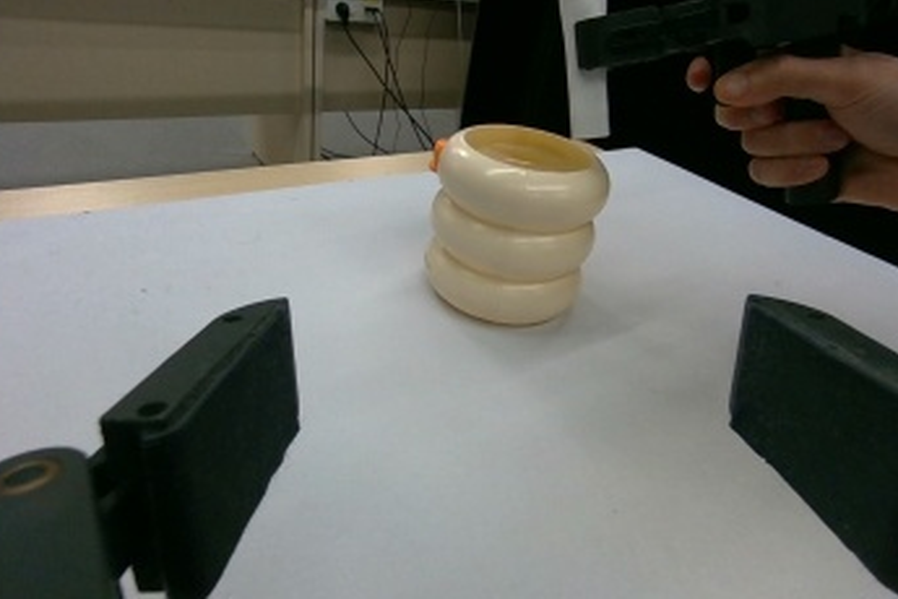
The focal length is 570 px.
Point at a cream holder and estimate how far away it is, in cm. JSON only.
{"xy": [519, 201], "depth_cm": 29.9}
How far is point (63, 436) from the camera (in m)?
0.234
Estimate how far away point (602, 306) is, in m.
0.392
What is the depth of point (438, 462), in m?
0.255
